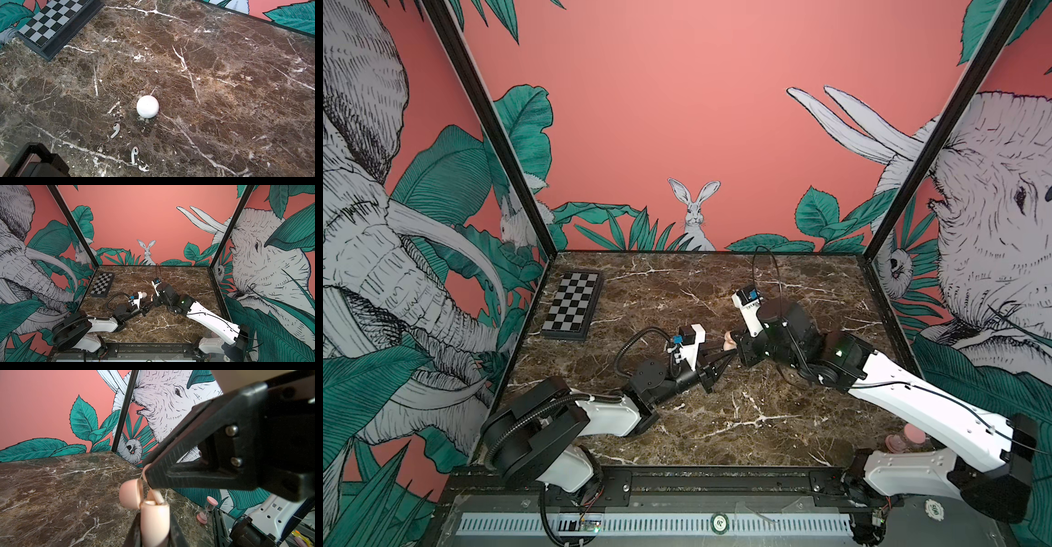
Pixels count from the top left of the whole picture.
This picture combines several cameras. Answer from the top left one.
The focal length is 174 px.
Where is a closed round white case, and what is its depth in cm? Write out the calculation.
Location: (148, 105)
Opposite edges: (147, 95), (147, 119)
Size in the image = 119 - 95 = 24 px
Actual size ≈ 4.9 cm
Distance from the camera = focal length × actual size / size in the image = 174 × 4.9 / 24 = 35.5 cm
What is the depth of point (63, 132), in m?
0.400
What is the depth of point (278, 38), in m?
0.424
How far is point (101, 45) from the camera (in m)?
0.489
